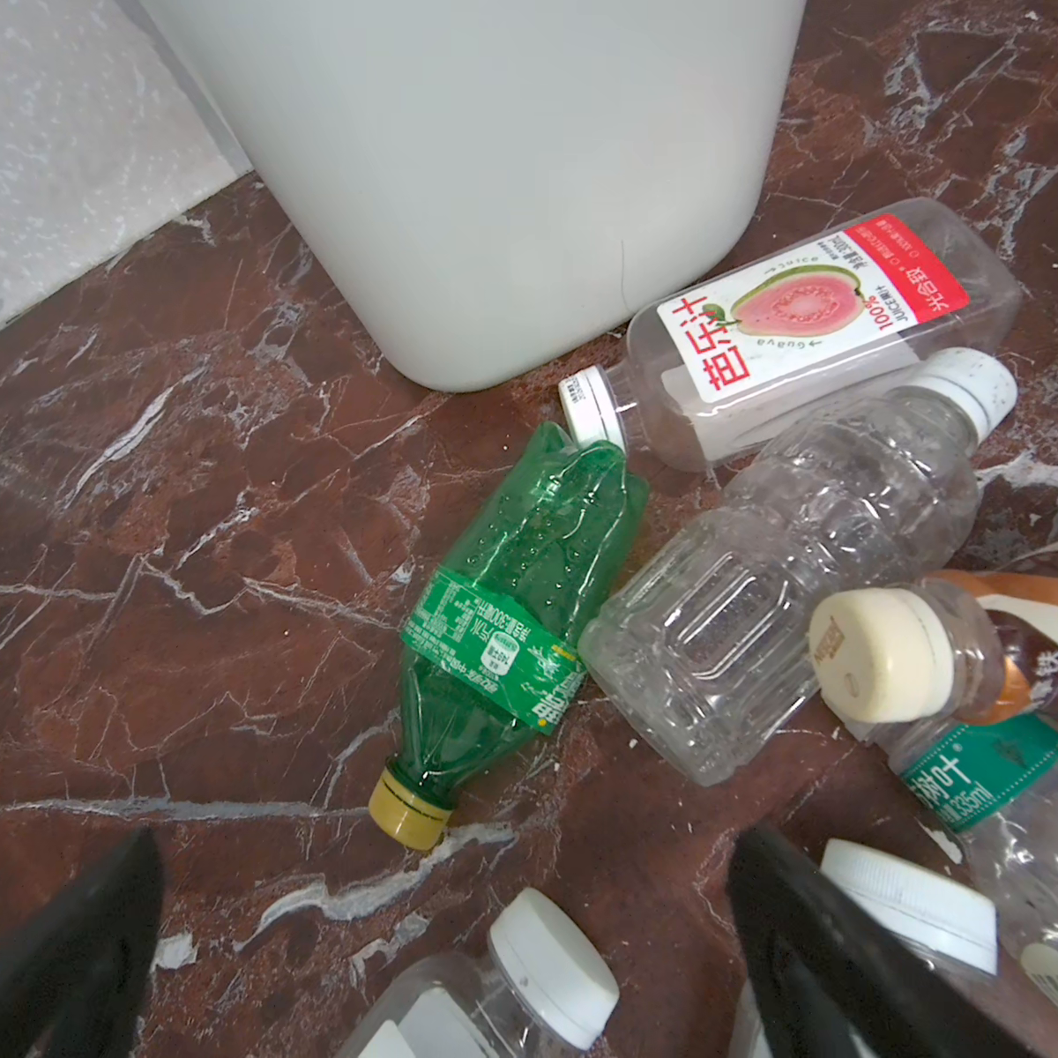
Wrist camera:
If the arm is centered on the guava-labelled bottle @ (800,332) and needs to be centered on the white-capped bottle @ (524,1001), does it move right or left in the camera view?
Left

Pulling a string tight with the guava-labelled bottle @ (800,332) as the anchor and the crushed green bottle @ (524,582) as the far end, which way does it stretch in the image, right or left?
Left

